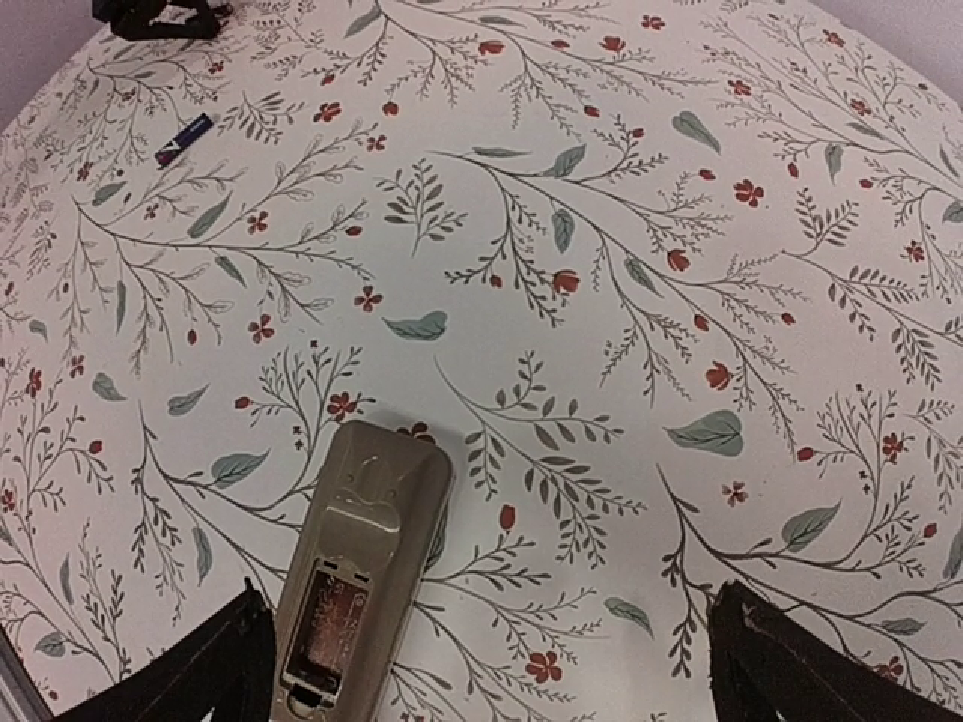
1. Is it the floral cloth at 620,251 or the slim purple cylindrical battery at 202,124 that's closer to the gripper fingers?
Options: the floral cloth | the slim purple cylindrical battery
the floral cloth
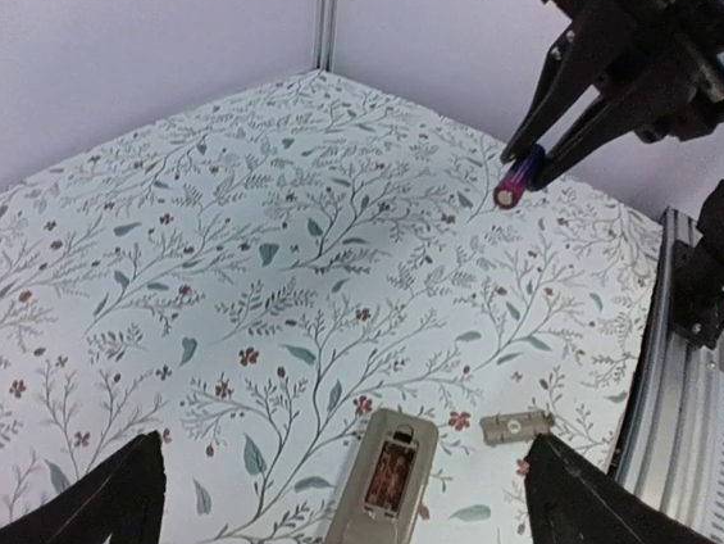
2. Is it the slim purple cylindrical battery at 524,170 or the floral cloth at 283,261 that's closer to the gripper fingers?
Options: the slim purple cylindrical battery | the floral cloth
the slim purple cylindrical battery
